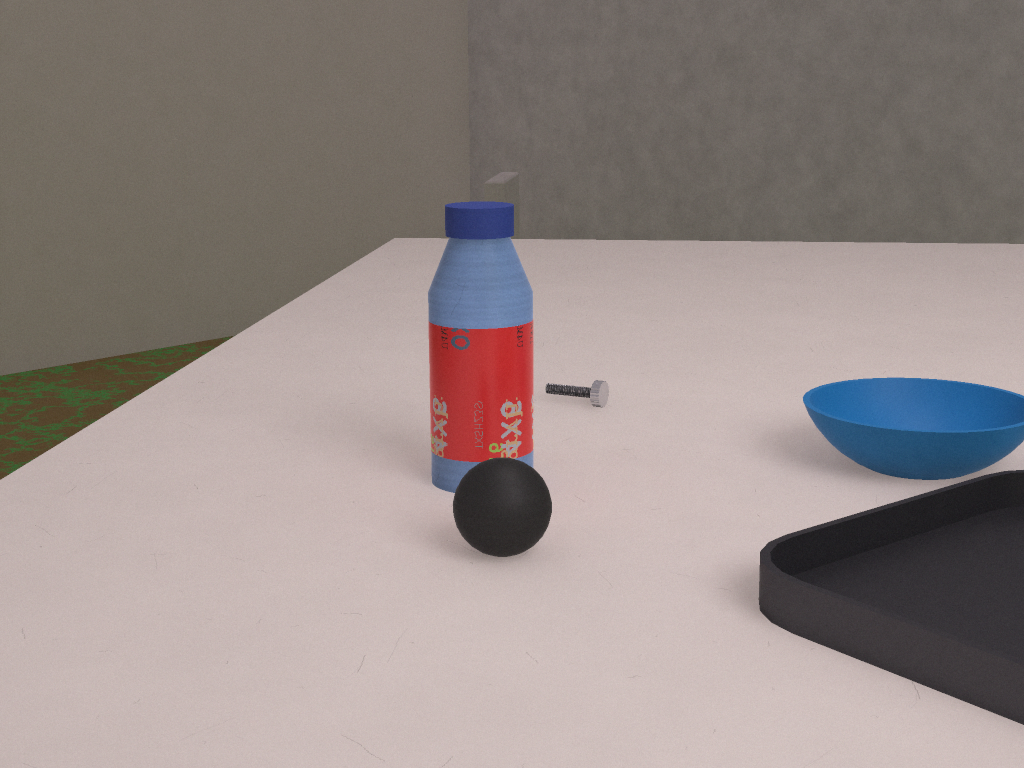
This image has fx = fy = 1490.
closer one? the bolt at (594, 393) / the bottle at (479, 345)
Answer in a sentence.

When the bolt at (594, 393) and the bottle at (479, 345) are compared by distance to the camera, the closer is the bottle.

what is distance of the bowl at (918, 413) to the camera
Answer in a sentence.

Seen from the camera, the bowl at (918, 413) lies at a depth of 729 mm.

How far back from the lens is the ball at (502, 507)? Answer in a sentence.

The z-distance from the camera to the ball at (502, 507) is 554 mm.

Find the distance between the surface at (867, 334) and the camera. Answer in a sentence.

The range from the camera to the surface at (867, 334) is 1001 mm.

